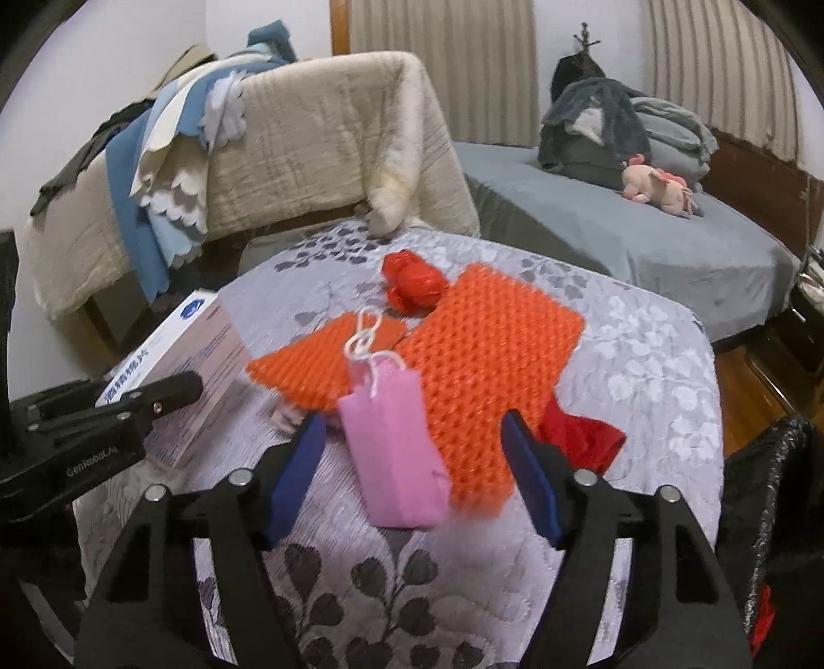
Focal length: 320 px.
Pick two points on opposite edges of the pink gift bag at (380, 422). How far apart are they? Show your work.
True size ≈ 4.1 cm
Endpoints: (344, 433), (424, 410)
Apparent size = sqrt((424 - 344)^2 + (433 - 410)^2) = 83 px
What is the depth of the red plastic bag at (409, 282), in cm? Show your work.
True size ≈ 5.7 cm
Endpoints: (391, 309), (425, 260)
Apparent size = sqrt((425 - 391)^2 + (309 - 260)^2) = 60 px
Distance = focal length * true size / apparent size = 320 * 5.7 / 60 = 30.4 cm
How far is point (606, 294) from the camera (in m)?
0.308
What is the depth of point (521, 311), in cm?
19.5
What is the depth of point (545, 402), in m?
0.165
